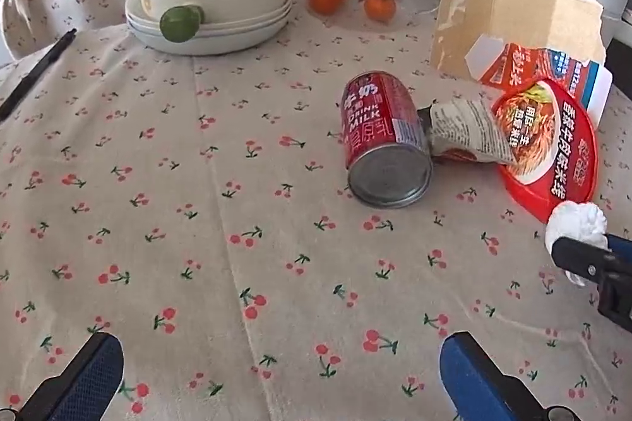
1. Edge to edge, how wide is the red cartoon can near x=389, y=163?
Roughly 4.7 cm.
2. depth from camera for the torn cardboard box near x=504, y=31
Roughly 30.5 cm.
